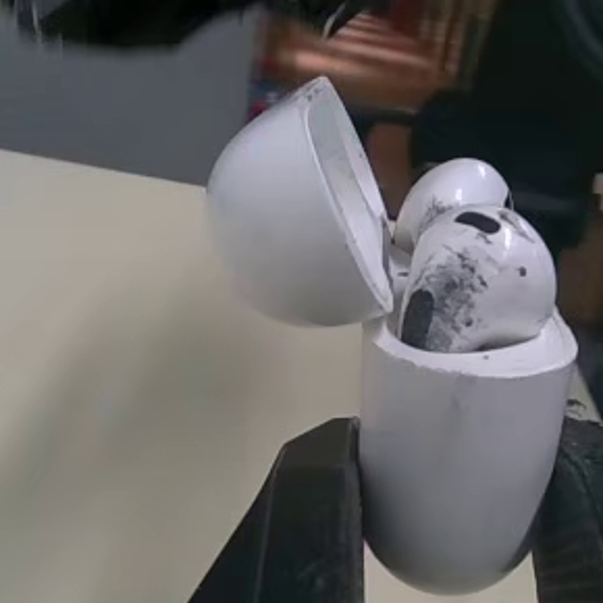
Question: Identify the lid and give its position relative to the camera as x, y, z in inches, using the axes x right, y down, z forward.
Answer: (-0.3, -0.5, 2.7)

